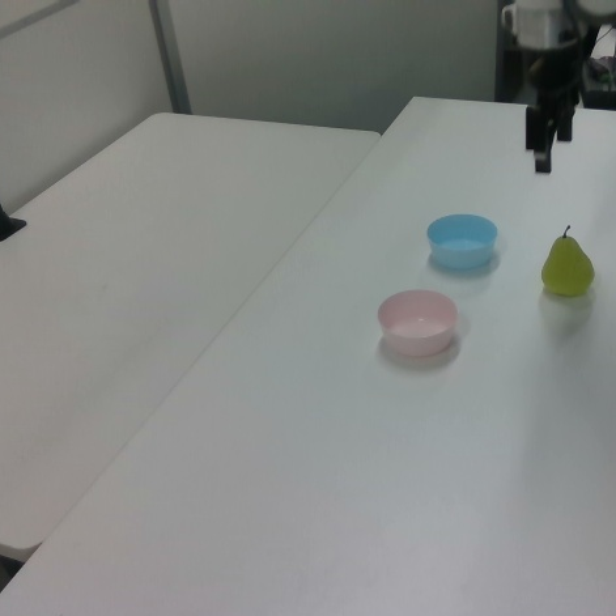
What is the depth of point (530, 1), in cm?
96.8
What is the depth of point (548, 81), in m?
1.02
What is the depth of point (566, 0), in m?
0.88
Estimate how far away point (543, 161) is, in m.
1.08
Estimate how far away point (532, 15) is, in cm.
97.4
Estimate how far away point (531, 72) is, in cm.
103.2
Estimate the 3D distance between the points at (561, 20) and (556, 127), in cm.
14.1
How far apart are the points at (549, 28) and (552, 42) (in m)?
0.02
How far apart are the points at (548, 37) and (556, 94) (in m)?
0.09
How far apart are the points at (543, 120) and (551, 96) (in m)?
0.04
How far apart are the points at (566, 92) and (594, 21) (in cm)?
19.2
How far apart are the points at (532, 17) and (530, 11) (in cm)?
0.8
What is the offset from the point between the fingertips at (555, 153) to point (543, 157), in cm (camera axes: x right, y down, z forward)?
-2.8, 1.6, -5.2
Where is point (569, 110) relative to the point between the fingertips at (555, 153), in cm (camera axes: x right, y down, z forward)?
1.8, -5.9, -0.8
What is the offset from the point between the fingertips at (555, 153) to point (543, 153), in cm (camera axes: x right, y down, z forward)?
-2.9, 1.1, -5.6
